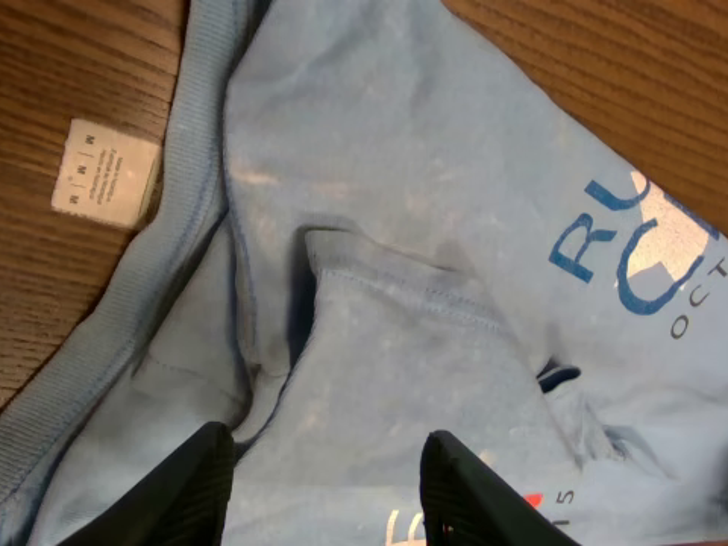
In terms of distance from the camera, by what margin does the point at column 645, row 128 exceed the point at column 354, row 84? 6.9 cm.
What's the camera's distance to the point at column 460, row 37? 17.1 cm.
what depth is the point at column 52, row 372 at 14.5 cm.
